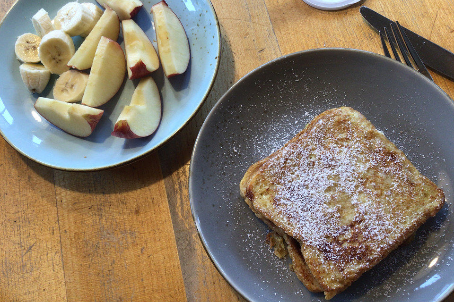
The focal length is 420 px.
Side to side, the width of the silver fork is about 2.3 centimetres.
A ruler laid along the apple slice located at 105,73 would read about 6.1 centimetres.
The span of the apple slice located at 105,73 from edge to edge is 3.0 centimetres.
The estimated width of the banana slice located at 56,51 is 3.3 centimetres.
